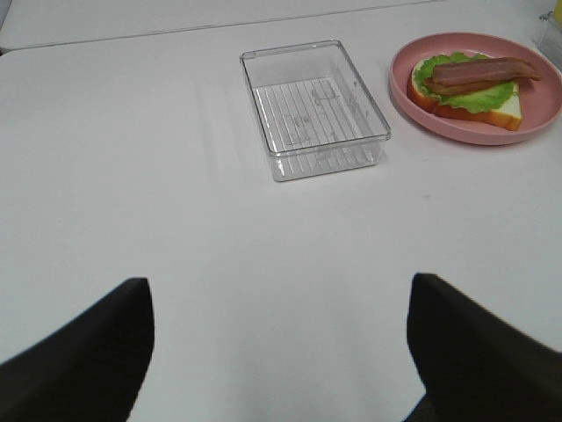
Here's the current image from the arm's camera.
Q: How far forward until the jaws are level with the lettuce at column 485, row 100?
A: 0.344 m
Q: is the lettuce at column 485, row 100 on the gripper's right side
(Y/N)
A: Y
